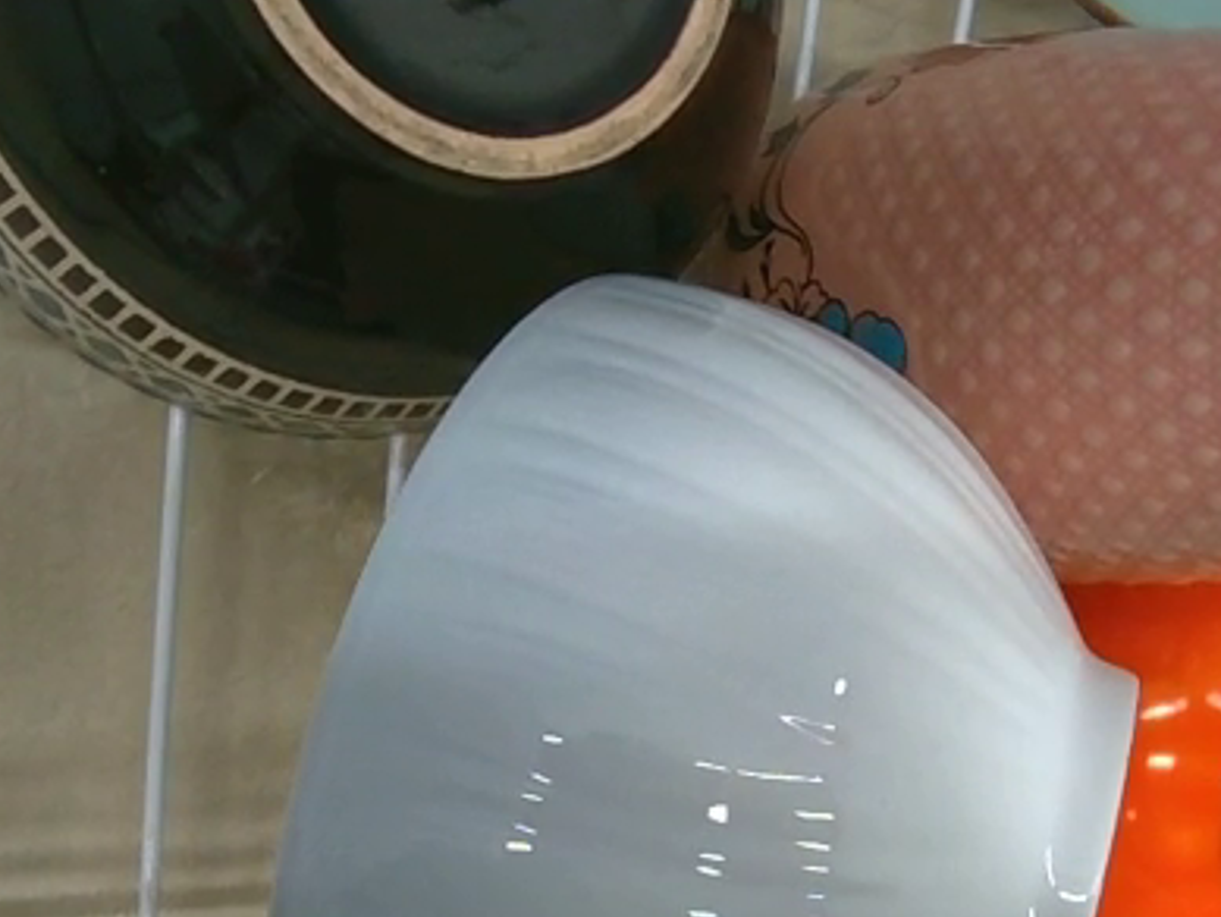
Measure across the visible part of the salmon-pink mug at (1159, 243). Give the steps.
Physical size: about 6.4 cm
Opposite edges: (1159, 32), (1159, 579)
Apparent size = 579 - 32 = 547 px
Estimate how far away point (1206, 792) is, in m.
0.217
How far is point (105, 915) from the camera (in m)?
0.215
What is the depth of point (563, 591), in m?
0.102
